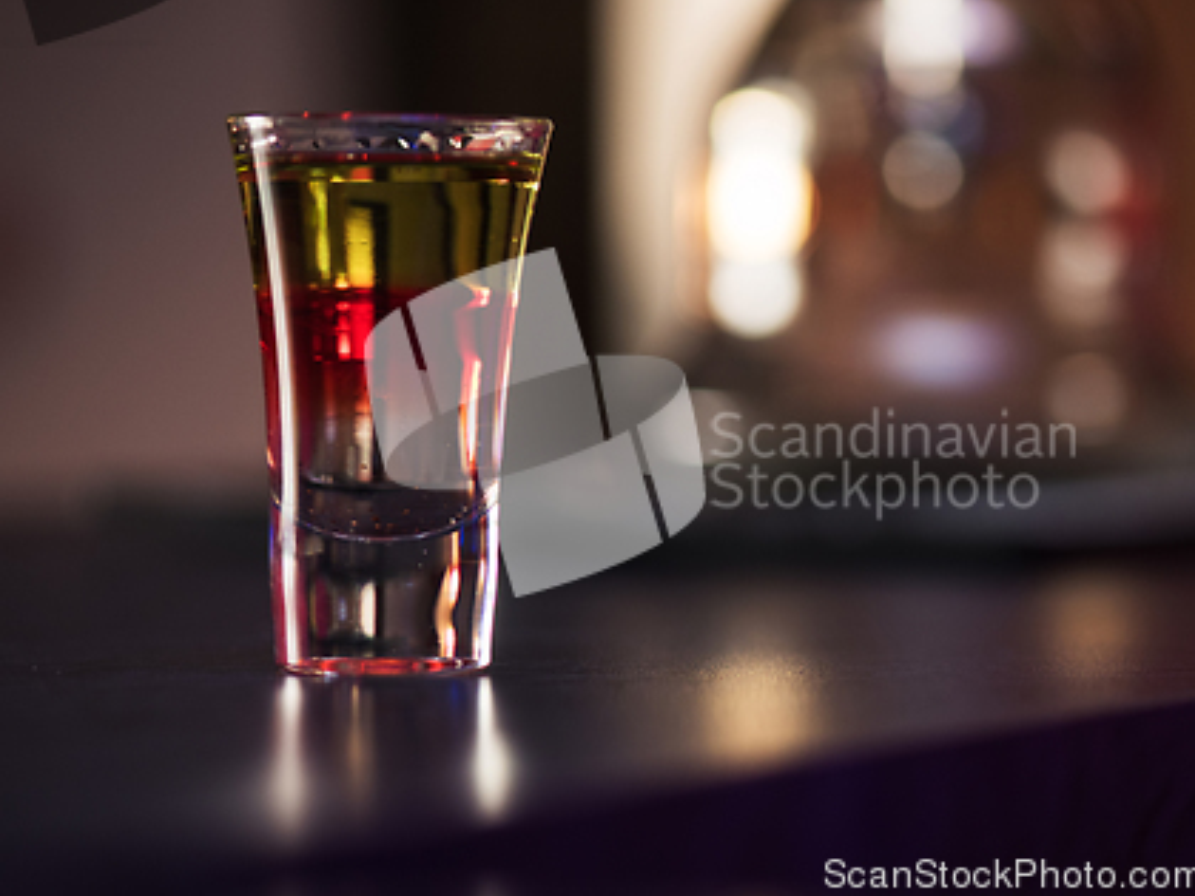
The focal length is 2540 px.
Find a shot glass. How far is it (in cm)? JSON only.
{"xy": [325, 382], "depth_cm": 38.4}
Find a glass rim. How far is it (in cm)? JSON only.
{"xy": [385, 118], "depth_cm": 37.5}
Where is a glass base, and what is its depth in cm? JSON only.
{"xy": [382, 598], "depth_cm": 38.1}
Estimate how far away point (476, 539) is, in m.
0.388
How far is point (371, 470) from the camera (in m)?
0.383
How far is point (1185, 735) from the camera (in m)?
0.343
